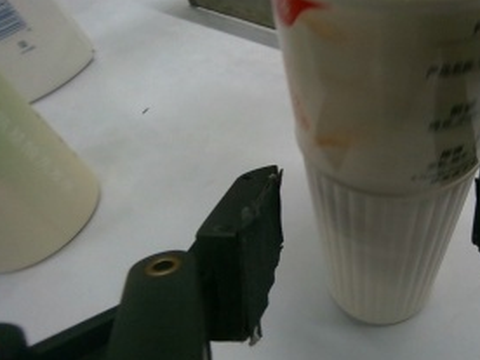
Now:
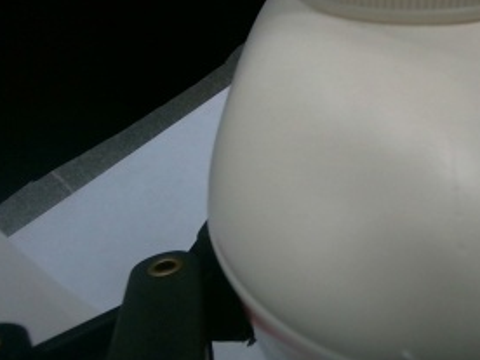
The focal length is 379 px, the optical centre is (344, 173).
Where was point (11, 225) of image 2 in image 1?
out of view
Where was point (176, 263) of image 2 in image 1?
on the gripper
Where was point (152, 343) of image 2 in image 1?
on the gripper
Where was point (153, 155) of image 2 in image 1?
out of view
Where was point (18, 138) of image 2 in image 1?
out of view
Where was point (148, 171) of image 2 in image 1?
out of view
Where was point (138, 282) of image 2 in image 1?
on the gripper
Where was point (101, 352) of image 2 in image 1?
on the gripper
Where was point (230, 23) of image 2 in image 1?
out of view
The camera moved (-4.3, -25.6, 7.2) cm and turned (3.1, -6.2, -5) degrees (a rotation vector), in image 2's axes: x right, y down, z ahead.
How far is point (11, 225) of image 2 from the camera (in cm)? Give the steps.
Same point in image 1: out of view, so can't triangulate
Estimated depth ≈ 122.6 cm
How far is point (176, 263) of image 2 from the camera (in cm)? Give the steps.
Same point in image 1: it moves with the camera, so can't triangulate
Estimated depth ≈ 7.7 cm
